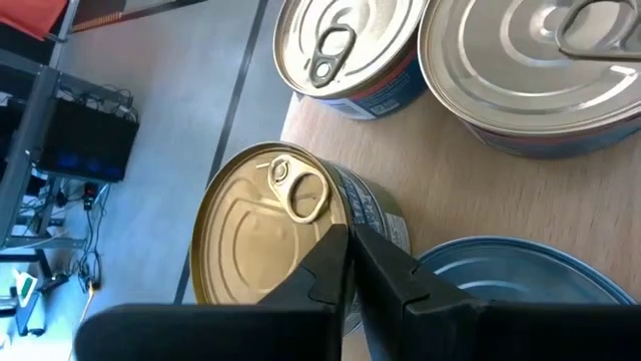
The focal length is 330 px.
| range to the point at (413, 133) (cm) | 17 |
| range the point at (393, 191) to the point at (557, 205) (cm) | 7 |
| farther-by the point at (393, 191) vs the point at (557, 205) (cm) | 4 |
